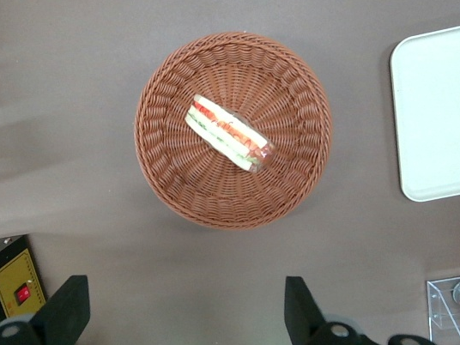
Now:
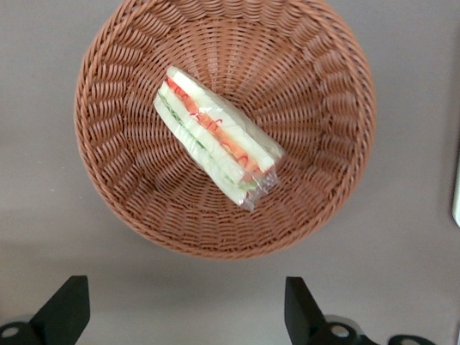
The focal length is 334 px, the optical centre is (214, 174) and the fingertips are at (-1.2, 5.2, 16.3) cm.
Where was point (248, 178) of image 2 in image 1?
[252, 154]
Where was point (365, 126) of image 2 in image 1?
[325, 124]
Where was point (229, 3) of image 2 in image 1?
[231, 54]
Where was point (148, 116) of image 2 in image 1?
[180, 129]
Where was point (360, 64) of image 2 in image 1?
[316, 84]
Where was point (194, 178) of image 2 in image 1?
[213, 173]
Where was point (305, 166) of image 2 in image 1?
[291, 159]
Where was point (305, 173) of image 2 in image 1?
[291, 164]
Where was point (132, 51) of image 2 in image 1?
[170, 87]
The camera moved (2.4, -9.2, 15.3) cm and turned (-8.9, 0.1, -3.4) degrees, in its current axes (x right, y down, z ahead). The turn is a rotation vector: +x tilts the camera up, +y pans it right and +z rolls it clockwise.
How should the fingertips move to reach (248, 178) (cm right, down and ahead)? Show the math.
Same point in image 1: (252, 154)
Lens distortion: small
Corrected for the turn = (252, 154) rotated by (8.9, -0.1, 3.4) degrees = (255, 103)
Shift in y = 103 - 178 = -75 px
Pixels from centre = 103 - 174 = -71 px
Depth = (focal length * move down - pixels from centre * move ahead) / shift = (334 * (-9.2) - (-71) * 15.3) / (-75) = (-3072.8 - (-1086.3)) / (-75) = -1986.5 / (-75) = 26.5 cm
Right of the camera = (x - centre x) * depth / focal length = (248 - 214) * 26.5 / 334 = 2.7 cm
Down from the camera = (y - centre y) * depth / focal length = (178 - 174) * 26.5 / 334 = 0.3 cm
From the fingertips = (right, down, depth) - fingertips = (2.7, 0.3, 26.5) - (-1.2, 5.2, 16.3) = (3.9, -4.9, 10.2) cm
Between the fingers? no
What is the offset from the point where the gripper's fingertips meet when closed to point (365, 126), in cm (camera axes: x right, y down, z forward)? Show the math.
Same point in image 1: (325, 124)
Lens distortion: small
Corrected for the turn = (325, 124) rotated by (8.9, -0.1, 3.4) degrees = (333, 76)
Shift in y = 76 - 126 = -50 px
Pixels from centre = 76 - 174 = -98 px
Depth = (focal length * move down - pixels from centre * move ahead) / shift = (334 * (-9.2) - (-98) * 15.3) / (-50) = (-3072.8 - (-1499.4)) / (-50) = -1573.4 / (-50) = 31.5 cm
Right of the camera = (x - centre x) * depth / focal length = (365 - 214) * 31.5 / 334 = 14.2 cm
Down from the camera = (y - centre y) * depth / focal length = (126 - 174) * 31.5 / 334 = -4.5 cm
From the fingertips = (right, down, depth) - fingertips = (14.2, -4.5, 31.5) - (-1.2, 5.2, 16.3) = (15.4, -9.7, 15.2) cm
Between the fingers? no
